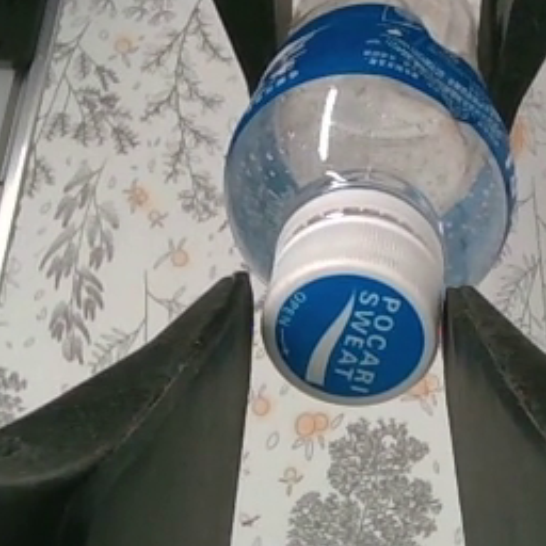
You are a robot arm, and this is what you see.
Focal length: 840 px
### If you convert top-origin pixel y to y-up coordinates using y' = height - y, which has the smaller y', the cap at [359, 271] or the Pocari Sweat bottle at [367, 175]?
the cap

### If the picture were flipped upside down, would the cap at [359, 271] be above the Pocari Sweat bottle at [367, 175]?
yes

